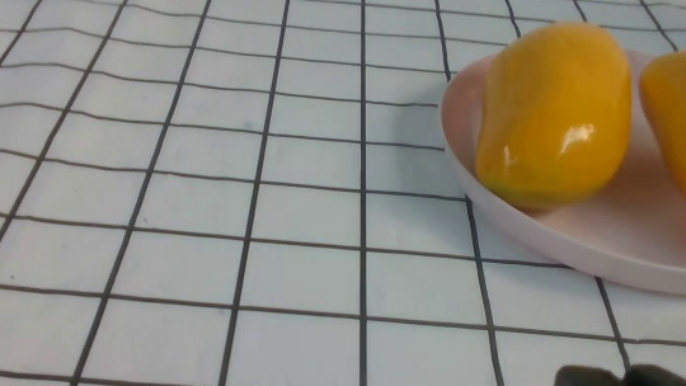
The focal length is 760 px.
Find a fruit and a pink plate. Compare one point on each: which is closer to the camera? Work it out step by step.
Fruit: at (555, 127), depth ≈ 30.5 cm
Pink plate: at (637, 235), depth ≈ 33.7 cm
Comparison: 30.5 < 33.7
Closer to the camera: fruit
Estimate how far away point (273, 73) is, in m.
0.431
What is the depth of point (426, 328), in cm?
29.3
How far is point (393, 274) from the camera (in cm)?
31.4
